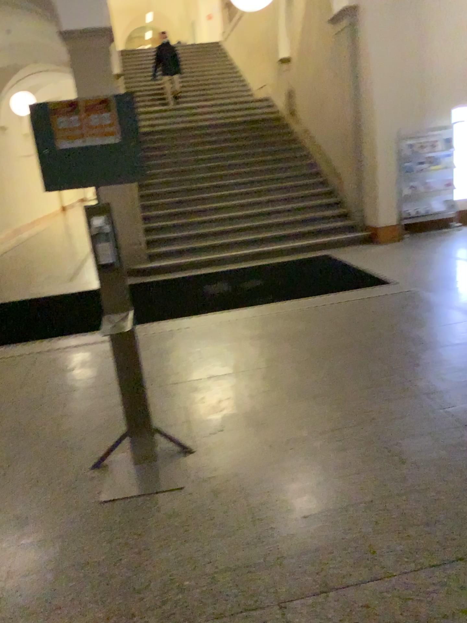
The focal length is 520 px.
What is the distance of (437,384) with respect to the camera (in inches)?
123

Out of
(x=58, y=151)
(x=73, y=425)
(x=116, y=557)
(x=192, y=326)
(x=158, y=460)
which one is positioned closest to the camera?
(x=116, y=557)

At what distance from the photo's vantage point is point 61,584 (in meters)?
1.93

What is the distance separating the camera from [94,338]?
4.69m

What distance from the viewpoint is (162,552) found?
2.03 m

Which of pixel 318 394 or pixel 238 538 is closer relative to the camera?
pixel 238 538

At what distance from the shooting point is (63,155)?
2.45 m

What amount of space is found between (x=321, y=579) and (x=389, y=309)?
3.09 metres

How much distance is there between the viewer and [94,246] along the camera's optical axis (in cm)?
235

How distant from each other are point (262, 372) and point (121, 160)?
177 cm

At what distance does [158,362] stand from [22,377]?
1.07m

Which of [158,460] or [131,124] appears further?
[158,460]

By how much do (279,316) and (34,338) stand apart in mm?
2310

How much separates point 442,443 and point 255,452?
923mm

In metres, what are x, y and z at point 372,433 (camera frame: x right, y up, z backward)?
(0.73, -0.67, -2.68)

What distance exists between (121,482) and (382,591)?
1.30m

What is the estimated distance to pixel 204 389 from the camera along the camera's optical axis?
3.41m

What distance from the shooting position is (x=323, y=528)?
81.1 inches

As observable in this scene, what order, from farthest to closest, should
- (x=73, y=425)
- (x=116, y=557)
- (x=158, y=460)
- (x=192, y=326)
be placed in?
(x=192, y=326) > (x=73, y=425) > (x=158, y=460) > (x=116, y=557)

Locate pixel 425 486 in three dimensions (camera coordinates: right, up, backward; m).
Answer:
(0.83, -0.78, -2.22)

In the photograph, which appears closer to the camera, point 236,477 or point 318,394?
point 236,477

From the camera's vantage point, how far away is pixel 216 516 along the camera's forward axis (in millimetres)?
2199

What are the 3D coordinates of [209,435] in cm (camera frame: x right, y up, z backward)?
(-13, -72, -285)
